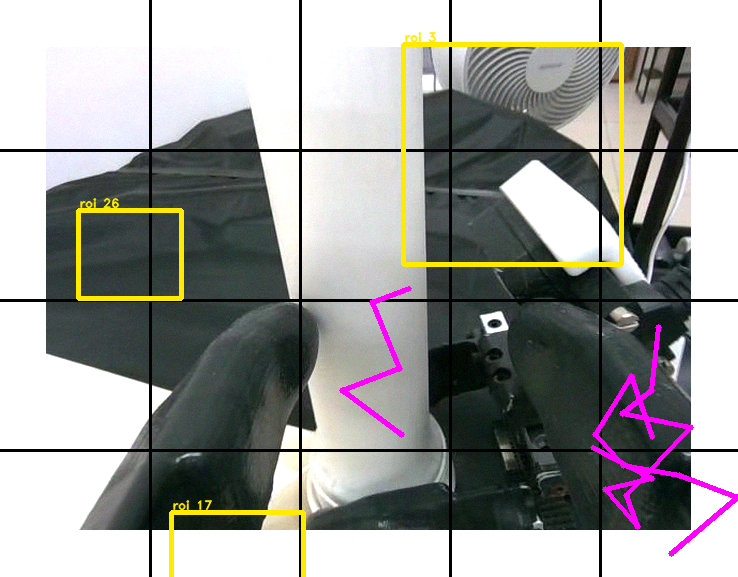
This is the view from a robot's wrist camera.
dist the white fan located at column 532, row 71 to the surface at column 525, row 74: 11mm
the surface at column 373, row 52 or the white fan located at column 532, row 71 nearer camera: the surface at column 373, row 52
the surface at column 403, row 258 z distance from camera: 104mm
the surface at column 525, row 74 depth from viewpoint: 625mm
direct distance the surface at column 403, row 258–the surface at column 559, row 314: 37mm
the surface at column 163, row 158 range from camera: 596mm
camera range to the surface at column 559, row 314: 85mm
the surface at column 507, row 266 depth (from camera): 127mm
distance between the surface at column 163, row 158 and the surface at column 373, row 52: 599mm
